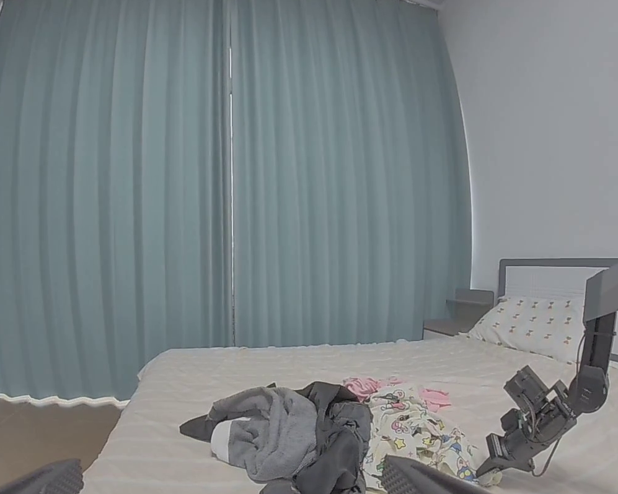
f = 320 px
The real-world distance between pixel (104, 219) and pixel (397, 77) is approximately 2109mm.
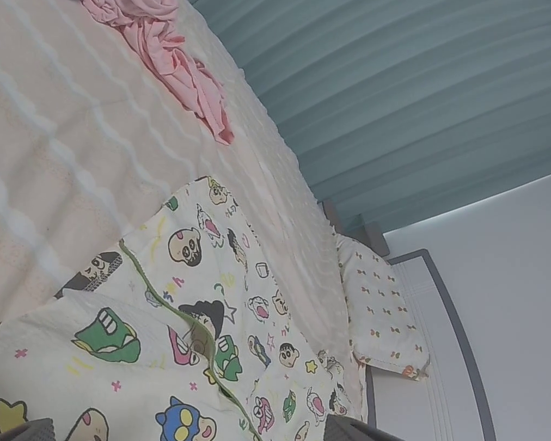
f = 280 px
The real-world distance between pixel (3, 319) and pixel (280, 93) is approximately 1559mm.
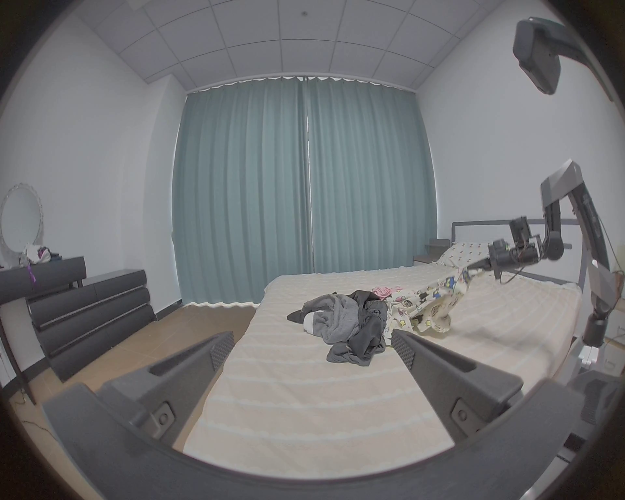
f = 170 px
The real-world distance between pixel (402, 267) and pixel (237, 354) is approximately 1590mm.
